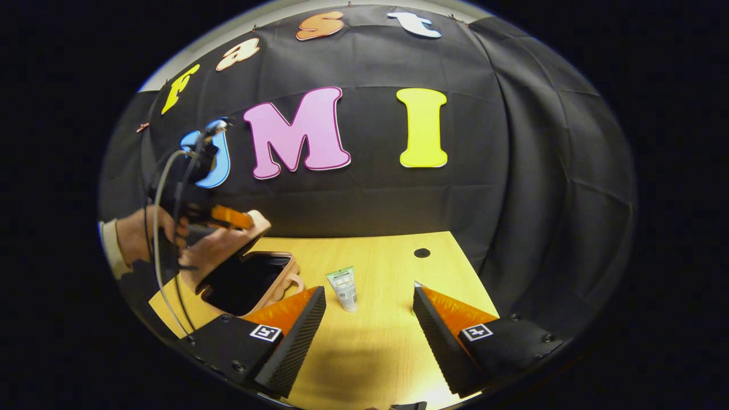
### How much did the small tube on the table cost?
Can't tell from the photo.

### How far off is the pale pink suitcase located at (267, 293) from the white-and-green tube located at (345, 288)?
19.8 cm

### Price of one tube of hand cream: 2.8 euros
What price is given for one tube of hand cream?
The price given is 2.8 euros.

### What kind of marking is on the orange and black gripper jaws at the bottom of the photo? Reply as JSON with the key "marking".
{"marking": "black and white square tags"}

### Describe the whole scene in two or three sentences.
A gripper with black and orange jaws points at a light wooden table holding a small tube and an open pinkish case. On the left, a hand is near the case along with another black and orange device with cables. Behind the table hangs a dark cloth decorated with large colourful letters.

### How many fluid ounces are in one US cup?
8 fluid ounces

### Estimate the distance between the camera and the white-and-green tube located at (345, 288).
33.8 cm

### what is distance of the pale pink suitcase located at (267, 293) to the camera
34.9 cm

